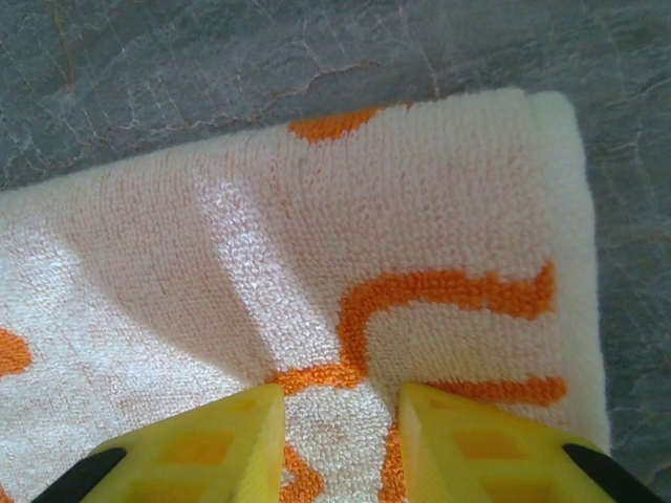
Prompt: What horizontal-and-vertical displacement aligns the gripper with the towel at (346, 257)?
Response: Move 0.1 centimeters right and 3.4 centimeters up.

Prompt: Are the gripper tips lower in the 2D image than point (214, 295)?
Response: Yes.

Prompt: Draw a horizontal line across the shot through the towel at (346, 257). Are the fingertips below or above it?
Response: The fingertips appear below the towel at (346, 257) in the shot.

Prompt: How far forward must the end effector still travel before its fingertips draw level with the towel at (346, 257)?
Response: Close to 0.6 centimeters.

